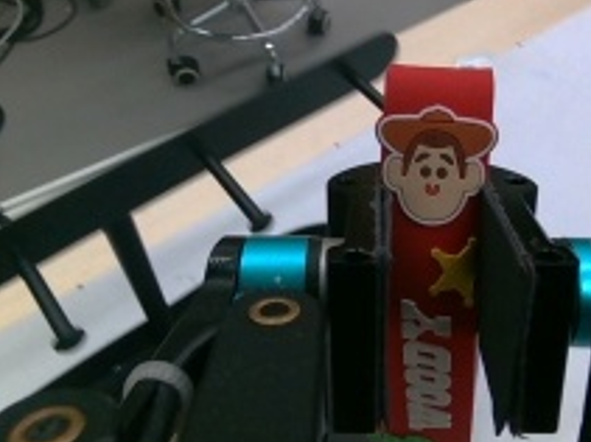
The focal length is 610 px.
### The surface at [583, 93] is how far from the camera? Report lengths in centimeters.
50 cm.

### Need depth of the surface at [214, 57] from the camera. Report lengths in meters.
Somewhere near 1.43 m.

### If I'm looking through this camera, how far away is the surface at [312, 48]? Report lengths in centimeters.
It's 144 cm away.

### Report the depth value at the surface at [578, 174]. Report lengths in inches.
The depth is 18 in.

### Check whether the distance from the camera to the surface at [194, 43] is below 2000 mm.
yes

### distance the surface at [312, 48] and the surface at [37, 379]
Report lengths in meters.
Approximately 1.21 m.

